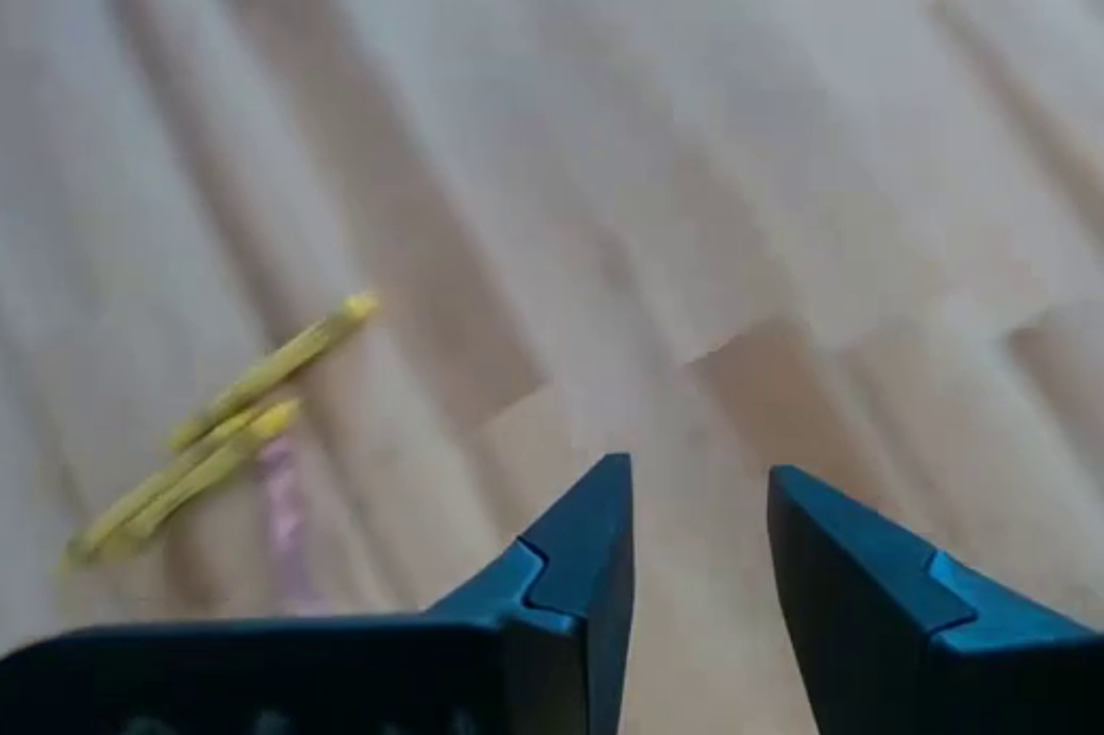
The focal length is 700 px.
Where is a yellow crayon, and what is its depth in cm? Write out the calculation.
Position in the image: (320, 337)
Opposite edges: (171, 444), (374, 297)
Apparent span = sqrt((374 - 171)^2 + (444 - 297)^2) = 251 px
True span: about 9.4 cm
Distance = focal length * true span / apparent span = 700 * 9.4 / 251 = 26.2 cm
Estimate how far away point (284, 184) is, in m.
0.26
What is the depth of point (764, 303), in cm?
23.5
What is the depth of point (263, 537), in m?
0.25
